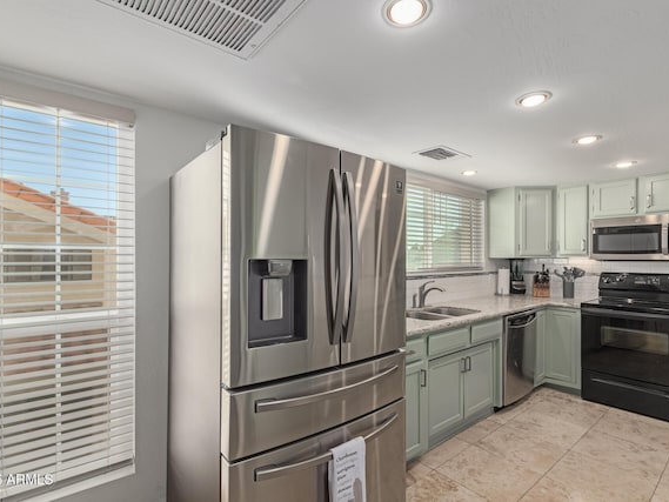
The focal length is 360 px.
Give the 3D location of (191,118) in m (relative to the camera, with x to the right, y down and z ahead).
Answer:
(-0.82, -0.76, 2.09)

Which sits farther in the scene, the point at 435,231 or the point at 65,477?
the point at 435,231

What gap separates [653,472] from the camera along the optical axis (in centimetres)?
223

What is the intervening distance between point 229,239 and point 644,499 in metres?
2.68

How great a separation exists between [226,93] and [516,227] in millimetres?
3439

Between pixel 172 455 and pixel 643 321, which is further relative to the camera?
pixel 643 321

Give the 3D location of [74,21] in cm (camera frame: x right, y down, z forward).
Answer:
(-89, -78, 125)

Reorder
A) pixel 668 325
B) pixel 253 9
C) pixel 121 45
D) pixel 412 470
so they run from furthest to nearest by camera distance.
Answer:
pixel 668 325
pixel 412 470
pixel 121 45
pixel 253 9

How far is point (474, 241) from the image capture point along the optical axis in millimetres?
4183

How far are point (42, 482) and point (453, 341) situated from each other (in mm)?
2400

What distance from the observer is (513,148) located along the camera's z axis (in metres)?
2.59

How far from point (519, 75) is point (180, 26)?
1.36m

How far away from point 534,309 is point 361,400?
2.60m

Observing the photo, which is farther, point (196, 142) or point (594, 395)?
point (594, 395)

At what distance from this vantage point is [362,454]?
1.59 meters

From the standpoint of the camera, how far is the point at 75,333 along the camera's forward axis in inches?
69.7

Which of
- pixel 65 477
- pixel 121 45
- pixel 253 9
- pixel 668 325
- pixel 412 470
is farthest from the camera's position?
pixel 668 325

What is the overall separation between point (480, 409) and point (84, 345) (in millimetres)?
2769

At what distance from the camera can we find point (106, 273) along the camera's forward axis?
1.85 m

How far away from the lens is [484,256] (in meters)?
4.27

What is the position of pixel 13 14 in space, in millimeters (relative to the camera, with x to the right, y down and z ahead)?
(-1068, -787, 1230)

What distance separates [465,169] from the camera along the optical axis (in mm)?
3289

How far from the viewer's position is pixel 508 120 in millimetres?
2043
